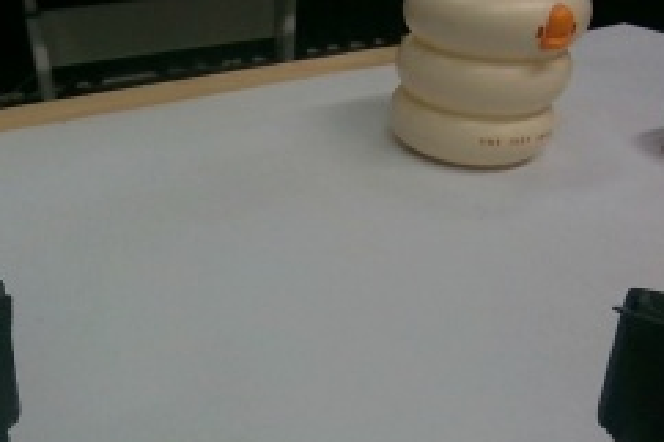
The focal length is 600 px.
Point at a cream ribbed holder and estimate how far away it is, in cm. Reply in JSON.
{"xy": [498, 17], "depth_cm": 31.0}
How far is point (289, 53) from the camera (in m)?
1.861
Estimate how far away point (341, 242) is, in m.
0.300
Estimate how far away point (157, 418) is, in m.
0.212
